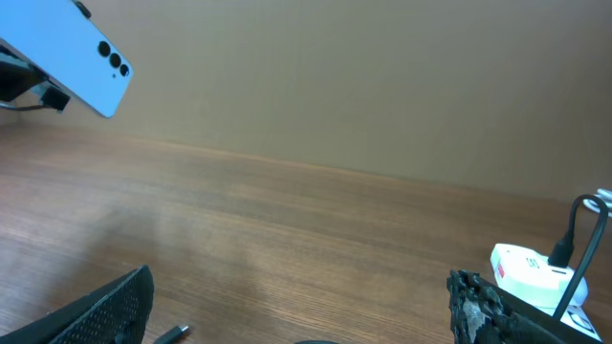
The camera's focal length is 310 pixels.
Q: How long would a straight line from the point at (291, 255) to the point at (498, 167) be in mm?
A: 424 millimeters
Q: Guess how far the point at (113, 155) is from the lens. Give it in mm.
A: 669 millimeters
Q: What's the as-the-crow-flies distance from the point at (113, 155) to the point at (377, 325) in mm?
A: 635 millimeters
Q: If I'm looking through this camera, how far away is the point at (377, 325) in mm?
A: 305 millimeters
